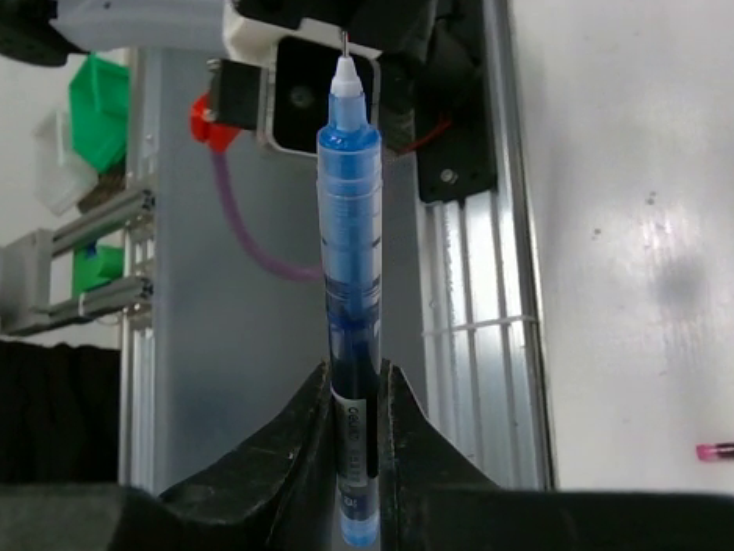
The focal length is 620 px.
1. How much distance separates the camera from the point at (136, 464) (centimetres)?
About 76.2 cm
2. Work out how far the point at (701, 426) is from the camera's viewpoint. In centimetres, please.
About 36.0 cm
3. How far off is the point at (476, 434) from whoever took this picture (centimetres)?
About 45.7 cm
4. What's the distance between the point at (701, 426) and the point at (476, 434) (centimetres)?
About 15.6 cm
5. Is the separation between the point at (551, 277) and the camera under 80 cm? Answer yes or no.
Yes
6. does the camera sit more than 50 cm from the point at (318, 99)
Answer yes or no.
No
